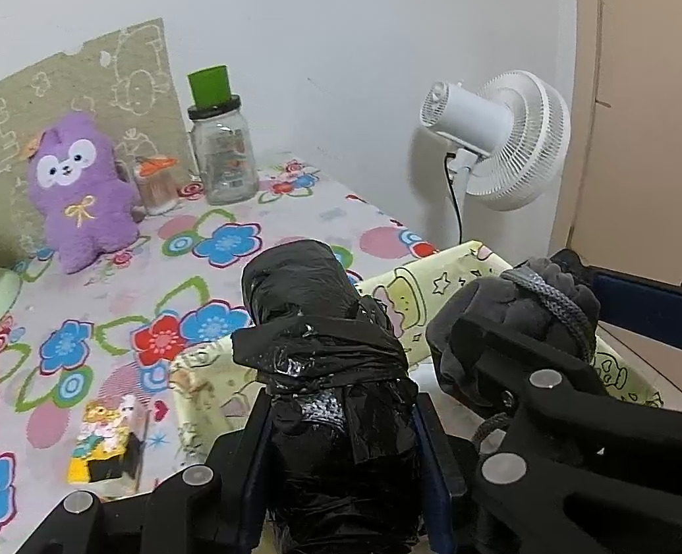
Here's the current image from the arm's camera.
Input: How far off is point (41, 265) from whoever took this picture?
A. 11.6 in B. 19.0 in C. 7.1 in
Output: B.
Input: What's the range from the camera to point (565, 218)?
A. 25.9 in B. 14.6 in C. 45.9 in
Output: C.
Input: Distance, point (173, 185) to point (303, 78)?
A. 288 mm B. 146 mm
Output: A.
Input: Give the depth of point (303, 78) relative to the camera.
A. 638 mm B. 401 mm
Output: A.
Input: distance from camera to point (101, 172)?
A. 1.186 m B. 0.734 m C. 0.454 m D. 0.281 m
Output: C.
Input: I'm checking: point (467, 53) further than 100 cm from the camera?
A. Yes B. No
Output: B.
